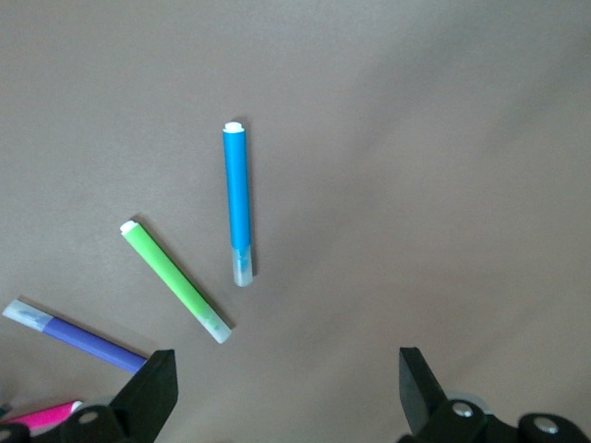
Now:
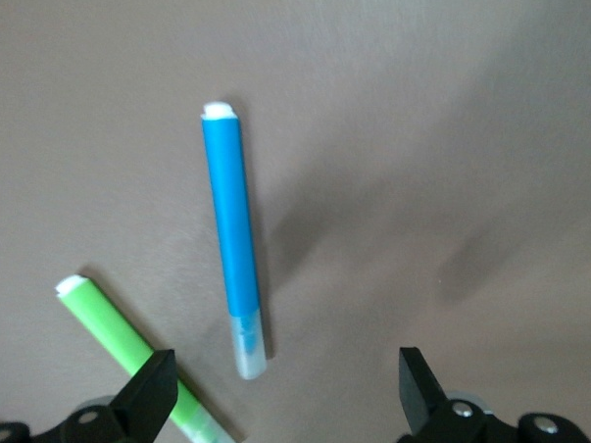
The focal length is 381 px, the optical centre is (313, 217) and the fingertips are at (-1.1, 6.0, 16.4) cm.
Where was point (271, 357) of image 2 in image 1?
[256, 274]
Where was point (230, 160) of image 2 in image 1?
[239, 156]
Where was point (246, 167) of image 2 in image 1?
[247, 159]
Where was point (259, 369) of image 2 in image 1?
[248, 281]
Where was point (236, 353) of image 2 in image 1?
[235, 270]
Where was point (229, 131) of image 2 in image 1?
[240, 140]
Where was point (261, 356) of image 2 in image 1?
[249, 273]
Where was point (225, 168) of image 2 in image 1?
[236, 161]
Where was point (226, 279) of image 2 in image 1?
[231, 227]
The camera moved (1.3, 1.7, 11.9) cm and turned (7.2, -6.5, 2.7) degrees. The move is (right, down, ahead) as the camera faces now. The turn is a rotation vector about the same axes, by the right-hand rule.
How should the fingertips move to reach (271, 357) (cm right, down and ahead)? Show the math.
In image 1: (256, 274)
Lens distortion: small
Corrected for the turn = (256, 274) rotated by (-7.2, 6.5, -2.7) degrees = (303, 325)
Parallax in x = 303 - 271 = 32 px
Pixels from centre = 303 - 313 = -10 px
Depth = (focal length * move right - pixels from centre * move ahead) / parallax = (381 * 1.3 - (-10) * 11.9) / 32 = (495.3 - (-119)) / 32 = 614.3 / 32 = 19.2 cm
Right of the camera = (x - centre x) * depth / focal length = (271 - 313) * 19.2 / 381 = -2.1 cm
Down from the camera = (y - centre y) * depth / focal length = (357 - 217) * 19.2 / 381 = 7.1 cm
Offset = (right, down, depth) - fingertips = (-2.1, 7.1, 19.2) - (-1.1, 6.0, 16.4) = (-1.0, 1.1, 2.8) cm
Would the fingertips close on that exact spot? no
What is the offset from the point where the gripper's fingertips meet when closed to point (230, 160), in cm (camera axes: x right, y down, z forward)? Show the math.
In image 1: (239, 156)
Lens distortion: small
Corrected for the turn = (239, 156) rotated by (-7.2, 6.5, -2.7) degrees = (282, 207)
Parallax in x = 282 - 230 = 52 px
Pixels from centre = 282 - 313 = -31 px
Depth = (focal length * move right - pixels from centre * move ahead) / parallax = (381 * 1.3 - (-31) * 11.9) / 52 = (495.3 - (-368.9)) / 52 = 864.2 / 52 = 16.6 cm
Right of the camera = (x - centre x) * depth / focal length = (230 - 313) * 16.6 / 381 = -3.6 cm
Down from the camera = (y - centre y) * depth / focal length = (160 - 217) * 16.6 / 381 = -2.5 cm
Offset = (right, down, depth) - fingertips = (-3.6, -2.5, 16.6) - (-1.1, 6.0, 16.4) = (-2.5, -8.5, 0.2) cm
Would the fingertips close on that exact spot? no
